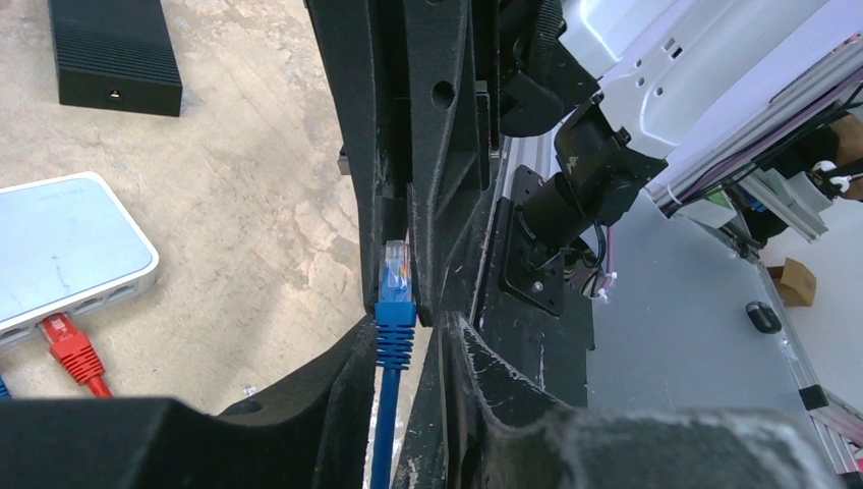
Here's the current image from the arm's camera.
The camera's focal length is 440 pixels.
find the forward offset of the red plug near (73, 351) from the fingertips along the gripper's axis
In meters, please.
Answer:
0.016 m.
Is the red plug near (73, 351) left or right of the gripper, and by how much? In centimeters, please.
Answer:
15.8 cm left.
